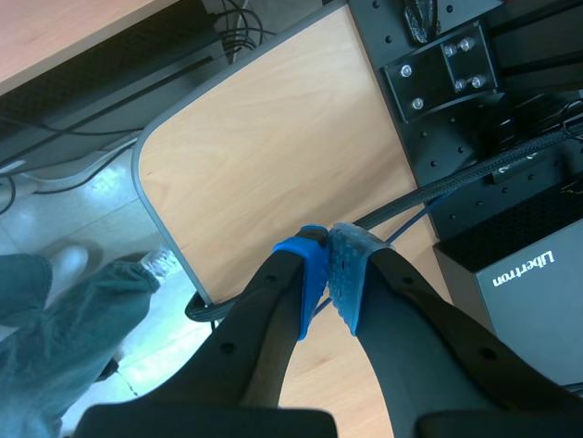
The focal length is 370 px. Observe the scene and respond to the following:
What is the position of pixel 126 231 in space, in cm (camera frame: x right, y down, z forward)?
(-49.1, 3.9, 108.1)

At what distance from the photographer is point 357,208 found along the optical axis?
1.167 feet

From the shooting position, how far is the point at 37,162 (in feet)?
2.26

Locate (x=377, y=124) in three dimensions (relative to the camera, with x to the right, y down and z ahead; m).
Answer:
(0.080, -0.088, 0.339)

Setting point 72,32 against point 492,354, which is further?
point 72,32

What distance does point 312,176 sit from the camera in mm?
344

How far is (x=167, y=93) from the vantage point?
1.856 ft

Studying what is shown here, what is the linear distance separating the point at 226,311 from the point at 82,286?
0.78m

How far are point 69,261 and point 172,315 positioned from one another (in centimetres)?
33.3

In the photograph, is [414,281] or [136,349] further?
[136,349]

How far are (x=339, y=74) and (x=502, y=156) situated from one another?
15.4 cm

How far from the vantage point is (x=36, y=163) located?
0.70 meters

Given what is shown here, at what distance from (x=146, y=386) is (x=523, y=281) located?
1.23 metres

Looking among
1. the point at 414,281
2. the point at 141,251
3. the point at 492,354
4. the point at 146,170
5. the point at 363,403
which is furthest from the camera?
the point at 141,251

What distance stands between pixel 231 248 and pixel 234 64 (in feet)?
0.55

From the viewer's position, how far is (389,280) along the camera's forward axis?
9.0 centimetres

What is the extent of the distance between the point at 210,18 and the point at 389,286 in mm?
477

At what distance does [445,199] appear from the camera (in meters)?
0.35

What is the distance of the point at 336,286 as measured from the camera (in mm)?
127

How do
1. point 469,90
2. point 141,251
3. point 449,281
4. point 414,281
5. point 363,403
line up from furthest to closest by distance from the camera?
point 141,251, point 363,403, point 449,281, point 469,90, point 414,281

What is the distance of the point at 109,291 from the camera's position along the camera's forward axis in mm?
915

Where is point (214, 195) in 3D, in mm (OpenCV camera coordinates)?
(-72, -21, 339)
